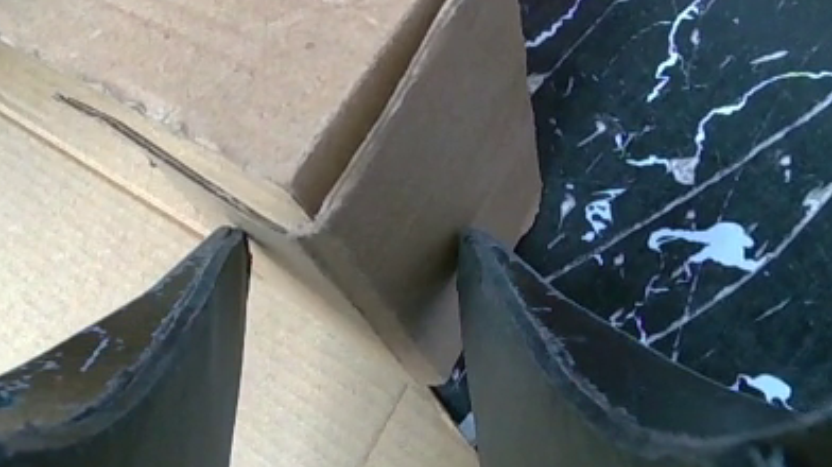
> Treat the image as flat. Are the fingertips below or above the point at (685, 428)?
Above.
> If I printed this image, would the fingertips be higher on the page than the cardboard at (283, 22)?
No.
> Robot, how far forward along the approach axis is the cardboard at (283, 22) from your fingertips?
Around 0.005 metres.
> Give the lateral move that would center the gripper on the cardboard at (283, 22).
Left 0.009 metres.
